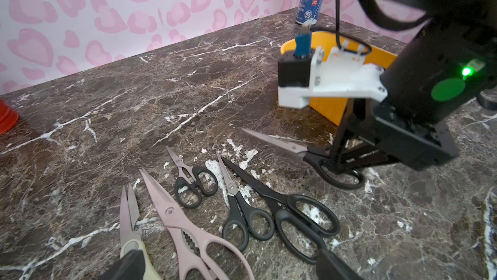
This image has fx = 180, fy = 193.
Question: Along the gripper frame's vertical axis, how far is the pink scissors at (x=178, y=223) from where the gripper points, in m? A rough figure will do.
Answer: Shift 0.08 meters down.

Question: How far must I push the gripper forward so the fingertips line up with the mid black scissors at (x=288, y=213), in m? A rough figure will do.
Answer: Still 0.11 meters.

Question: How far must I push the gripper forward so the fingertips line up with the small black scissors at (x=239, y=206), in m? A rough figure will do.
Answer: Still 0.12 meters.

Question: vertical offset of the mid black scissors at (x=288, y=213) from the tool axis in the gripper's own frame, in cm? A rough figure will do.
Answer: Shift 7 centimeters down.

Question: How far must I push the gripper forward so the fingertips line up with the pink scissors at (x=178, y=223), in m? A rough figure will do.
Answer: Still 0.10 meters.

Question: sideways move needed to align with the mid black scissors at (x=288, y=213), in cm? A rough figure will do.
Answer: About 7 centimeters right, I think.

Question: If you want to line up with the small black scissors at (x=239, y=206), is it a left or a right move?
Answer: The answer is right.

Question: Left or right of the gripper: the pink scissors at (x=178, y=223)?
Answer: The pink scissors at (x=178, y=223)? left.

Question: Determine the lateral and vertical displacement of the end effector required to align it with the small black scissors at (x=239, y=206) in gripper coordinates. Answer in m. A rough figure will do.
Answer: It's 0.01 meters right and 0.07 meters down.

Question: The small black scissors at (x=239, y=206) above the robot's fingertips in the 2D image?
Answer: Yes.

